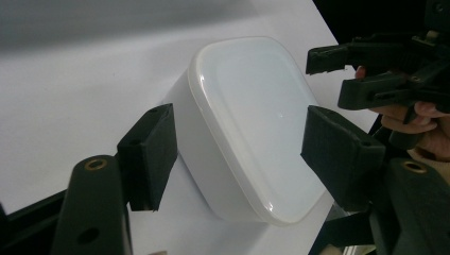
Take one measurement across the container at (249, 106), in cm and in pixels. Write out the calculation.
Actual span ≈ 11.7 cm
Opposite edges: (231, 40), (260, 221)
Span in the image = √((260 - 231)² + (221 - 40)²) = 183 px
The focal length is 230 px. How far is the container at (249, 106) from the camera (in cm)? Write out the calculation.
Depth = focal length × actual span / span in the image = 230 × 11.7 / 183 = 14.7 cm
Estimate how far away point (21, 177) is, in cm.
11.8
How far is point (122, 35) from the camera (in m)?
0.179
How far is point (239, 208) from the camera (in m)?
0.146
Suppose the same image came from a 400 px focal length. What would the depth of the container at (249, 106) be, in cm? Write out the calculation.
Depth = focal length × actual span / span in the image = 400 × 11.7 / 183 = 25.6 cm
